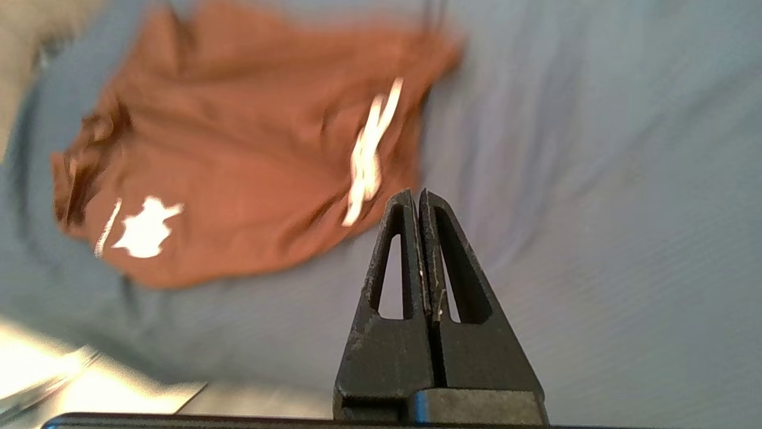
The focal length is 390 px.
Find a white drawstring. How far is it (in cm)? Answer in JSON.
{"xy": [364, 161], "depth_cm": 40.3}
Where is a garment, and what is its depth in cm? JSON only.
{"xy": [205, 161], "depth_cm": 48.3}
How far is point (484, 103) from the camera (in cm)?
44.0
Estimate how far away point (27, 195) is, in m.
0.52
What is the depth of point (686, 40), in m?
0.42
